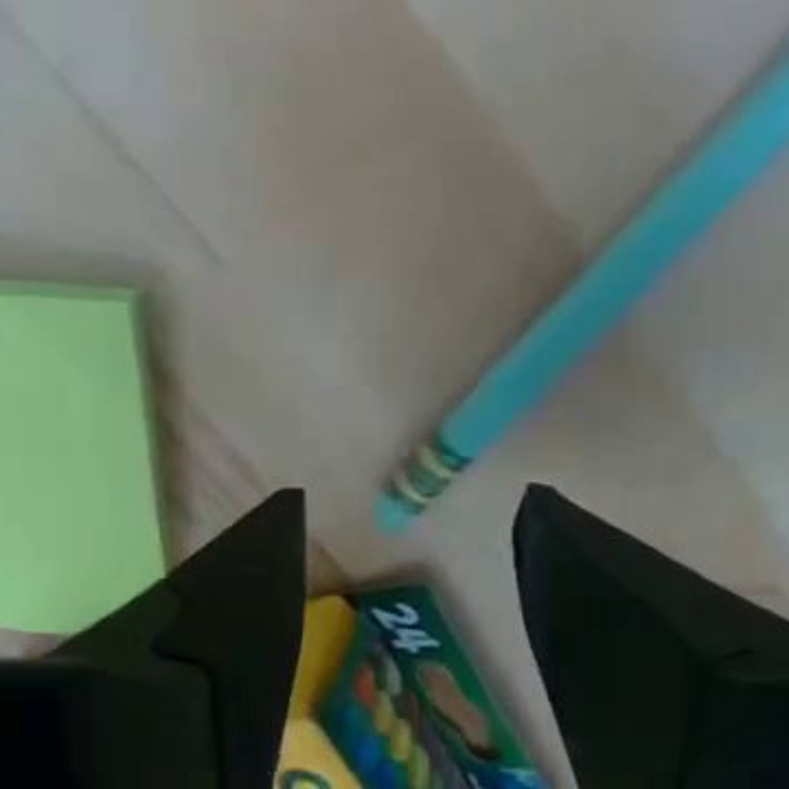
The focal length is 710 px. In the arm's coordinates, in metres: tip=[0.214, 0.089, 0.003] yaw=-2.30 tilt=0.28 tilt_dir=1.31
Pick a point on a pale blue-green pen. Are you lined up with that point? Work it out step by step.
Pale blue-green pen: at (645, 261)
Where the gripper would land: (421, 486)
Gap right in the image ≈ 0.027 m
Gap up in the image ≈ 0.040 m
Image right, in the arm's axes = (cos(yaw), sin(yaw)) = (cos(-2.30), sin(-2.30)) = (-0.666, -0.746)
Image up, in the arm's axes = (-sin(yaw), cos(yaw)) = (0.746, -0.666)
Move = gap right × image right + gap up × image up = 0.027 × (-0.666, -0.746) + 0.040 × (0.746, -0.666) = (0.012, -0.047) m
Target = tip + move = (0.214, 0.089) + (0.012, -0.047) = (0.226, 0.042) m
Length of the move = √(0.012² + (-0.047)²) = 0.049 m
Lined up (within 0.02 m)? 0.049 ≥ 0.02, so no
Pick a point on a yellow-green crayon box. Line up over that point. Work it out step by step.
Yellow-green crayon box: at (391, 691)
Where the gripper would land: (421, 486)
Gap right in the image ≈ -0.002 m
Gap up in the image ≈ -0.042 m
Image right, in the arm's axes = (cos(yaw), sin(yaw)) = (cos(-2.30), sin(-2.30)) = (-0.666, -0.746)
Image up, in the arm's axes = (-sin(yaw), cos(yaw)) = (0.746, -0.666)
Move = gap right × image right + gap up × image up = -0.002 × (-0.666, -0.746) + (-0.042) × (0.746, -0.666) = (-0.030, 0.029) m
Target = tip + move = (0.214, 0.089) + (-0.030, 0.029) = (0.184, 0.118) m
Length of the move = √((-0.030)² + 0.029²) = 0.042 m
Lined up to begin with (within 0.02 m)? 0.042 ≥ 0.02, so no
